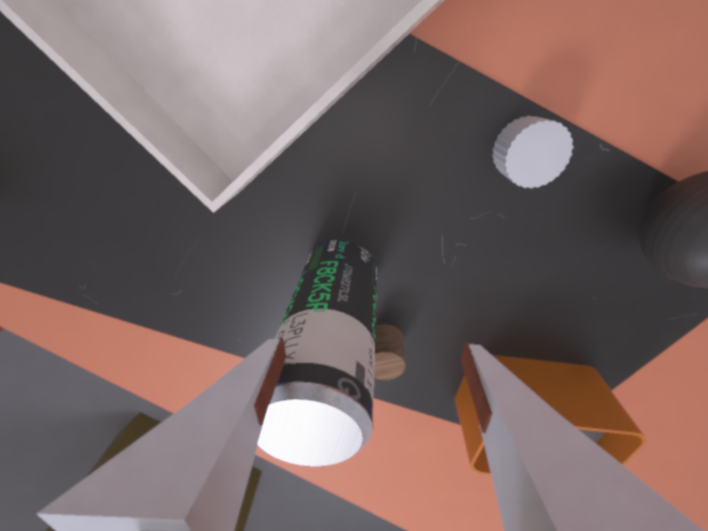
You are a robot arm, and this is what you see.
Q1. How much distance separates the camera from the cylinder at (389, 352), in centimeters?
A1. 23.6cm

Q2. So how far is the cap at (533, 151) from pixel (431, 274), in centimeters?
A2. 10.4cm

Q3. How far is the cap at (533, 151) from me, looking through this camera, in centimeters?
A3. 16.9cm

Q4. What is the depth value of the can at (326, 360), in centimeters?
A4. 12.7cm

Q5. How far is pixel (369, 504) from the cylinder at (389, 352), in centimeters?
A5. 33.6cm

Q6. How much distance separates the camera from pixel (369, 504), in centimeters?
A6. 42.9cm

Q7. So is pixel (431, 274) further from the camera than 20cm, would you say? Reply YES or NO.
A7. YES

